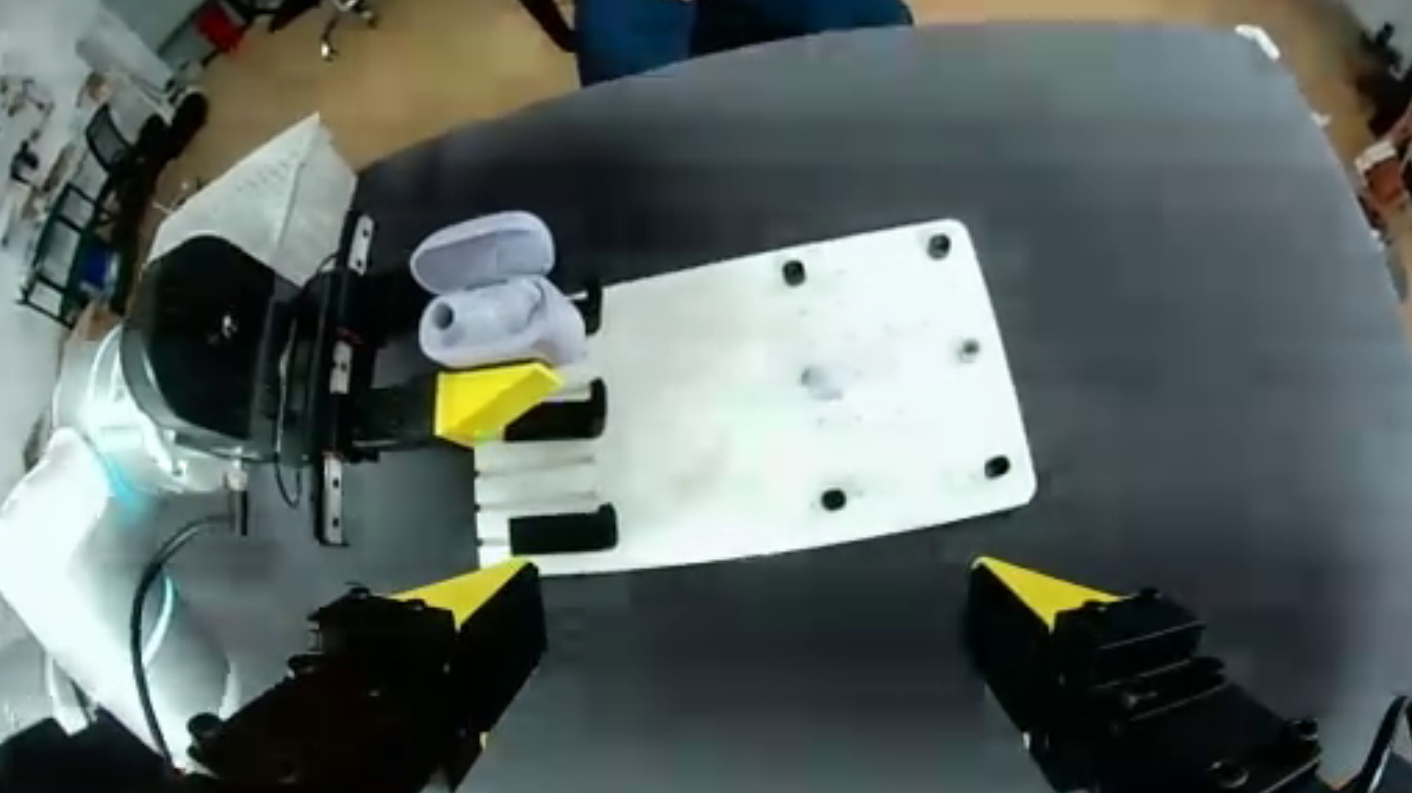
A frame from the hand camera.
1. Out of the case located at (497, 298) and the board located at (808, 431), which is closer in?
The case is nearer the lens.
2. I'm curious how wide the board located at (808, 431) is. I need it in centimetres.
It's about 22 cm across.
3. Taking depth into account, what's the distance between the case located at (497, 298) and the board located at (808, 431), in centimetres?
Roughly 17 cm in a straight line.
